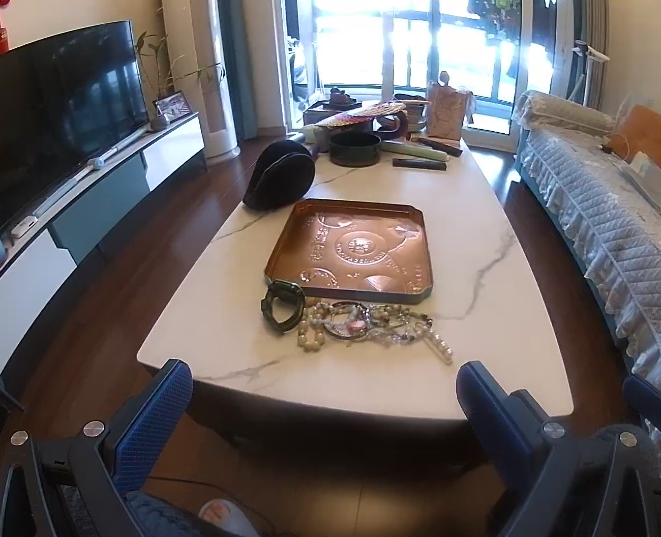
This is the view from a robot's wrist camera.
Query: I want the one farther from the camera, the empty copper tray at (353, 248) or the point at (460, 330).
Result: The empty copper tray at (353, 248).
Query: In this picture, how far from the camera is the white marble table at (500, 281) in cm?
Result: 46.6 cm.
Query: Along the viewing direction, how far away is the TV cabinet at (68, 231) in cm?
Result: 88.0 cm.
